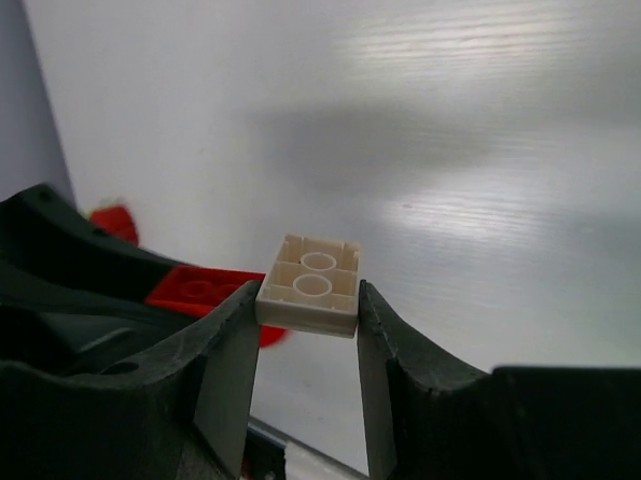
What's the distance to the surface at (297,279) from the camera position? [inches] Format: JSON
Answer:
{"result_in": 5.7}
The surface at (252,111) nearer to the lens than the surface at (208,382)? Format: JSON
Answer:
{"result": false}
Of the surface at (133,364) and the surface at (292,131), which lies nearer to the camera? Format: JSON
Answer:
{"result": "surface at (133,364)"}
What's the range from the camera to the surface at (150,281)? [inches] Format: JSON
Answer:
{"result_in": 8.0}
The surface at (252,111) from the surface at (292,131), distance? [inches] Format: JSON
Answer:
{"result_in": 1.7}
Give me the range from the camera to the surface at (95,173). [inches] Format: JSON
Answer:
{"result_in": 20.8}
